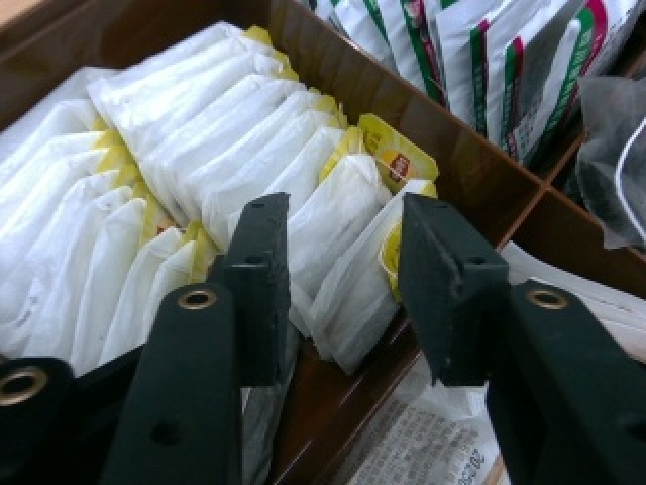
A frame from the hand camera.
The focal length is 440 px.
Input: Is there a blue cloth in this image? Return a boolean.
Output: False
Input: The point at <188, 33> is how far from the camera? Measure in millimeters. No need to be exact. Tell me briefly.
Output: Depth: 148 mm.
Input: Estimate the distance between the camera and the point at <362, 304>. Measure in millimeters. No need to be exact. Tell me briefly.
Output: Roughly 123 mm from the viewpoint.
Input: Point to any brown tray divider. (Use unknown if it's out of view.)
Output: <453, 150>
